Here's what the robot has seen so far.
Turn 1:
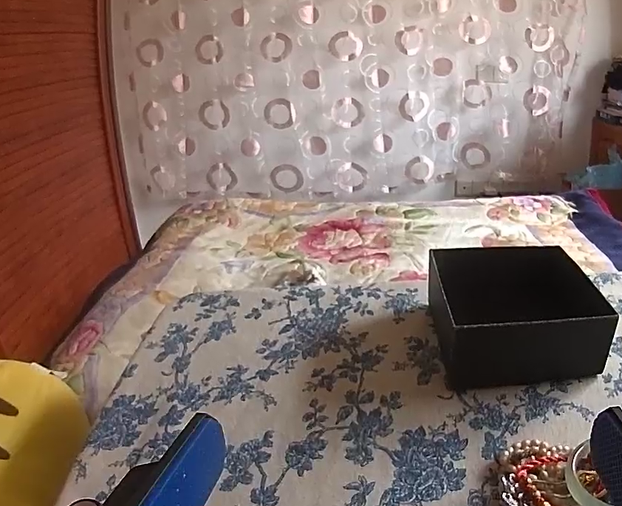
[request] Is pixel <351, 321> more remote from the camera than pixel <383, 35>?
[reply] no
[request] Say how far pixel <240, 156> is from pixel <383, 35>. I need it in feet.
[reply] 2.9
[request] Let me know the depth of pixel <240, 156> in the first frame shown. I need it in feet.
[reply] 7.2
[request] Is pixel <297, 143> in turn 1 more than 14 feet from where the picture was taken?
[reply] no
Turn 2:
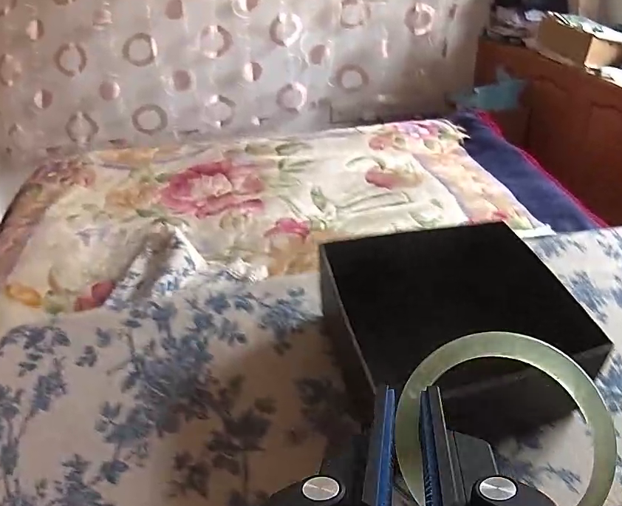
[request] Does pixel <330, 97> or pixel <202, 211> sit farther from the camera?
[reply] pixel <330, 97>
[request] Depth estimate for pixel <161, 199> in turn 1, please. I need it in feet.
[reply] 7.6
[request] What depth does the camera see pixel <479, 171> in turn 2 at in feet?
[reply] 3.8
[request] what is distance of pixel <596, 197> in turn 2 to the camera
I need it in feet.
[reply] 4.8
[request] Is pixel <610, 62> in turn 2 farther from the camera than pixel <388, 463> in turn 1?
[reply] yes
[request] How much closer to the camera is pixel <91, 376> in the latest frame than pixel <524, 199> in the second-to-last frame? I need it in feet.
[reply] 3.9
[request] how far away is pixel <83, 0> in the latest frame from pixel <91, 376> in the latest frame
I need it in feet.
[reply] 6.3
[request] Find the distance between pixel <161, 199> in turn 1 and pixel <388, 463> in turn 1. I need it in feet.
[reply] 7.4
